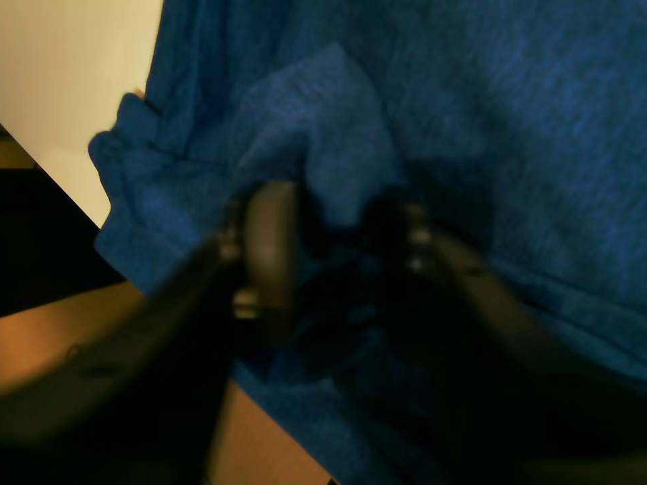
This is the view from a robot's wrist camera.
[request] The spot at pixel [174, 130] vs the spot at pixel [106, 44], which is nearer the lens? Reply in plain English.
[reply] The spot at pixel [174, 130] is closer.
[request] Next: the spot at pixel [193, 166] or the spot at pixel [545, 165], which is closer to the camera? Reply in plain English.
[reply] The nearer one is the spot at pixel [545, 165].
[request] Which is at a greater distance from the camera, the spot at pixel [512, 127] or the spot at pixel [137, 192]? Reply in plain English.
[reply] The spot at pixel [137, 192] sits farther back.
[request] Let me check the distance from the spot at pixel [633, 136] to the spot at pixel [545, 165]. In meters, please. Reply in plain English.
[reply] I'd say 0.021 m.
[request] If I'm looking through this camera, how far away is the spot at pixel [633, 136]? In meters, please. Reply in plain English.
[reply] About 0.094 m from the camera.
[request] Please estimate how far the spot at pixel [106, 44] lies from the spot at pixel [512, 127]. In meters, please. Reply in plain English.
[reply] Best guess: 0.222 m.
[request] How far do you reckon the spot at pixel [174, 130] is from the spot at pixel [137, 192]? In meters, please. Reply in plain English.
[reply] Estimated: 0.033 m.
